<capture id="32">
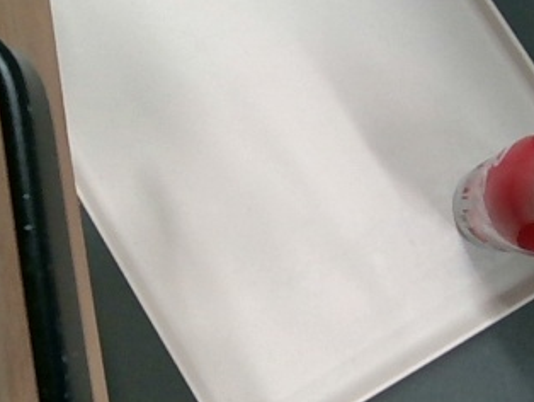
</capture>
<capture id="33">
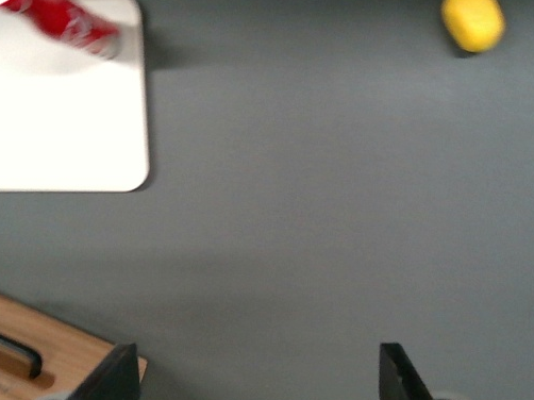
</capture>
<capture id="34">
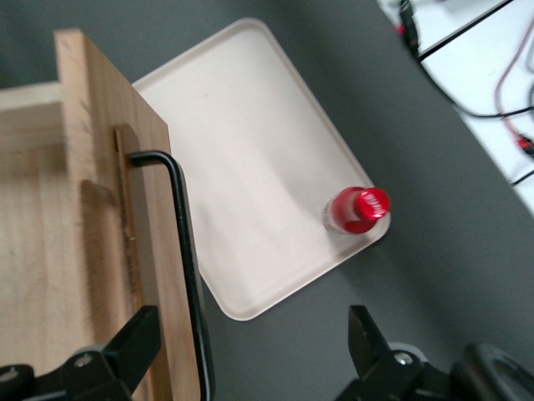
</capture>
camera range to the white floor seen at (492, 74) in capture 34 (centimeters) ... 46.7
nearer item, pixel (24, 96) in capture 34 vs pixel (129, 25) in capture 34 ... pixel (24, 96) in capture 34
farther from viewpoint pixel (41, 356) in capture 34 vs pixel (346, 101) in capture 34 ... pixel (346, 101) in capture 34
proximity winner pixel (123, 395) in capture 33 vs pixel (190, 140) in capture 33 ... pixel (123, 395) in capture 33
